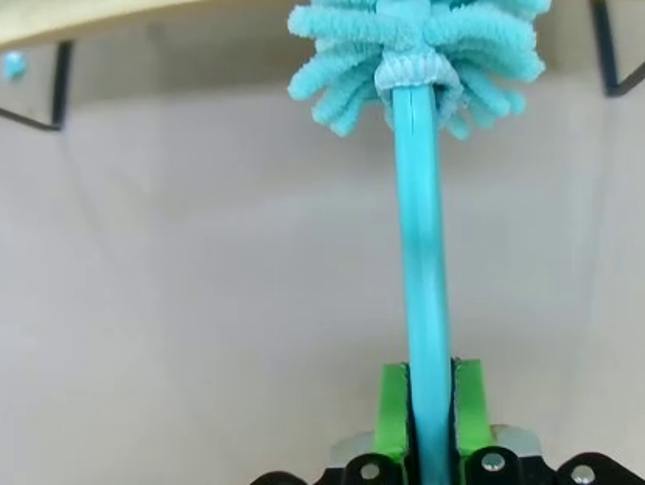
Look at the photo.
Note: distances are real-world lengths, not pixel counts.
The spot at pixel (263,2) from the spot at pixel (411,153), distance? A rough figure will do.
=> Straight line: 0.12 meters.
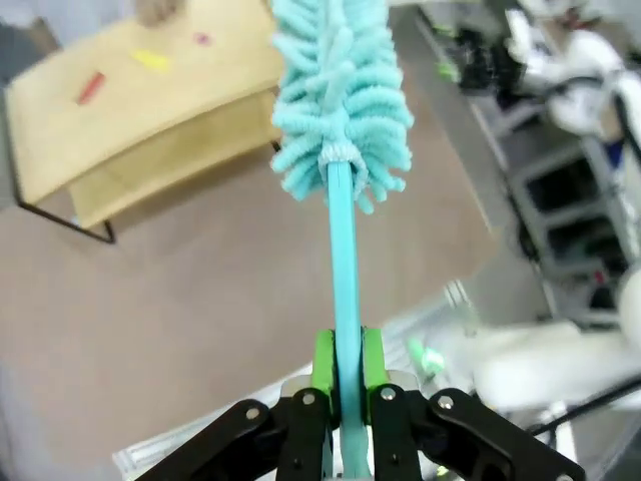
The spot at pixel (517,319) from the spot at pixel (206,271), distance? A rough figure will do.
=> Straight line: 1.78 meters.
